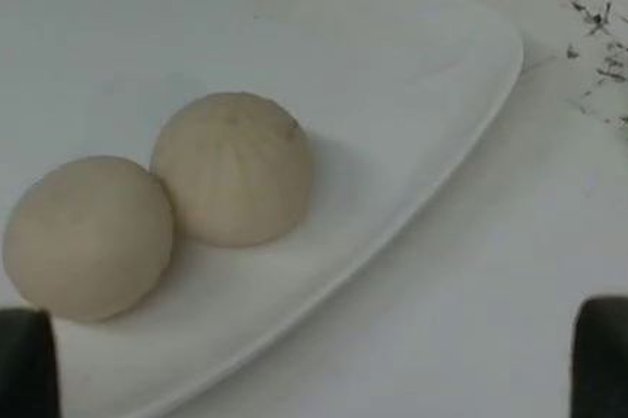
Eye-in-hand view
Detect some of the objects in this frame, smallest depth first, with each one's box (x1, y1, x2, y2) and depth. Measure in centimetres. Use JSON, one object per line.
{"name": "beige round bun", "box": [3, 156, 173, 322], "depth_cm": 38.4}
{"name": "beige round bun", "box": [152, 92, 315, 248], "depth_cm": 40.1}

